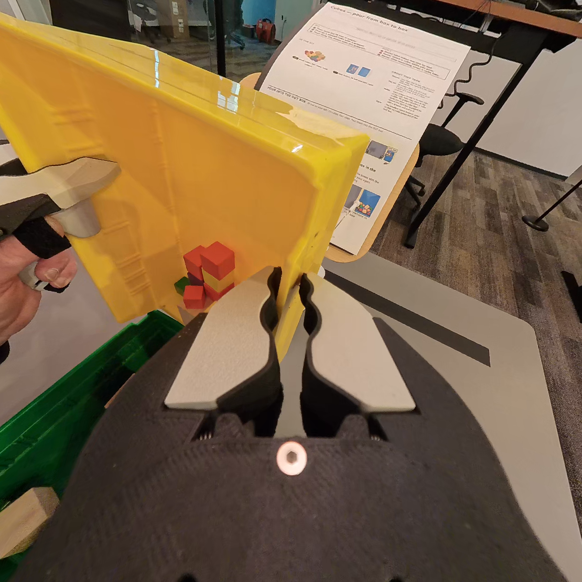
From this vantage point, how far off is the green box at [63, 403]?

The camera is 298 millimetres from the green box at [63, 403].

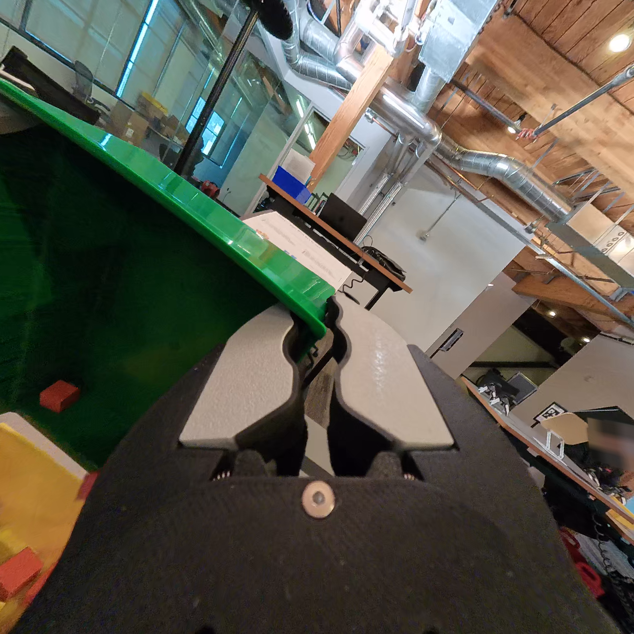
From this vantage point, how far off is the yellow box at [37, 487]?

The camera is 308 millimetres from the yellow box at [37, 487].

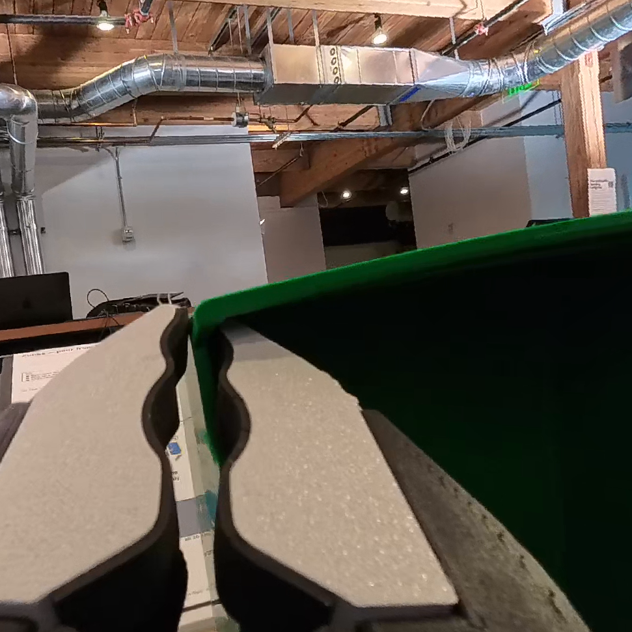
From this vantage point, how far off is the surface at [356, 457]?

The camera is 85 millimetres from the surface at [356, 457].

